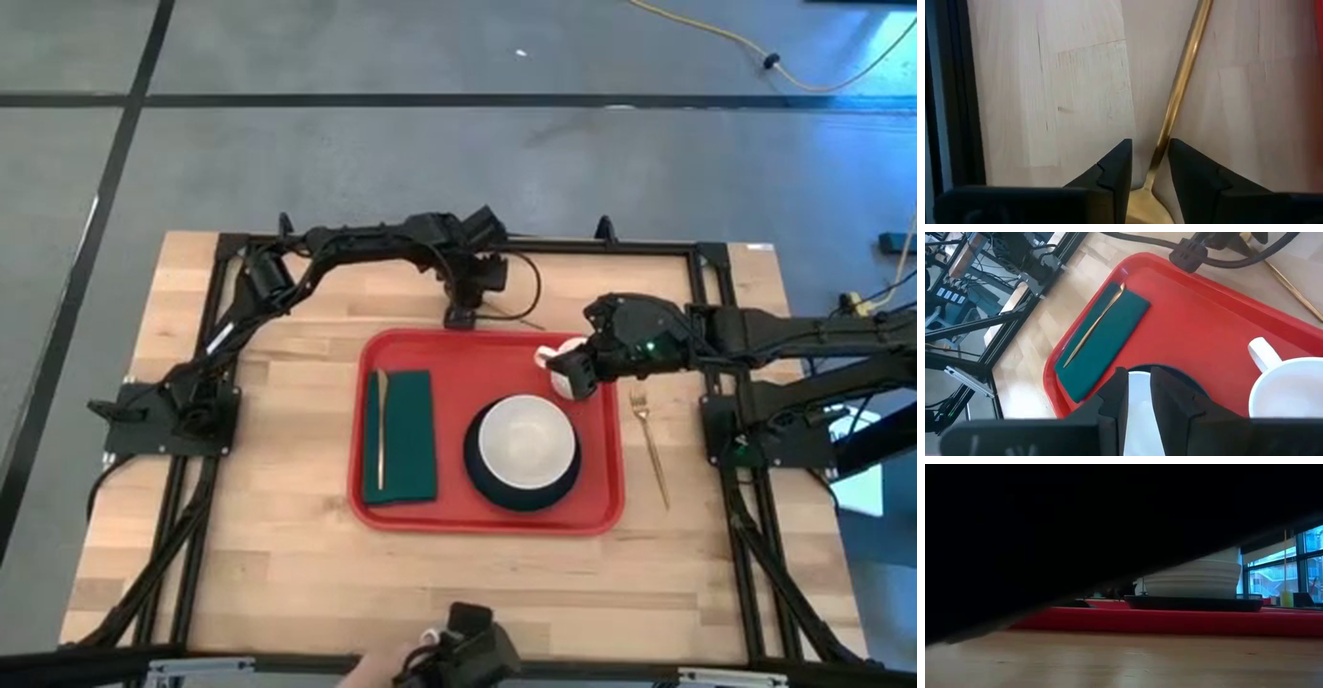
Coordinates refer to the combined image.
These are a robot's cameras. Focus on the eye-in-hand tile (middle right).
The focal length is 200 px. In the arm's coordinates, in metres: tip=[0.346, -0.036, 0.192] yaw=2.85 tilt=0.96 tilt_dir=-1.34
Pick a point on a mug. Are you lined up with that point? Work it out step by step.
Mug: at (1292, 390)
Where the gripper would land if it went straight down: (1222, 410)
Error right in the image ≈ 0.072 m
Error up in the image ≈ 0.007 m
Image right, in the arm's axes = (cos(yaw), sin(yaw)) = (cos(2.85), sin(2.85)) = (-0.958, 0.287)
Image up, in the arm's axes = (-sin(yaw), cos(yaw)) = (-0.287, -0.958)
Move = error right · image right + error up · image up = 0.072 · (-0.958, 0.287) + 0.007 · (-0.287, -0.958) = (-0.071, 0.014) m
New position = tip + move = (0.346, -0.036) + (-0.071, 0.014) = (0.275, -0.022) m
Distance to move = √((-0.071)² + 0.014²) = 0.072 m
Lined up (within 0.02 m)? 0.072 ≥ 0.02, so no
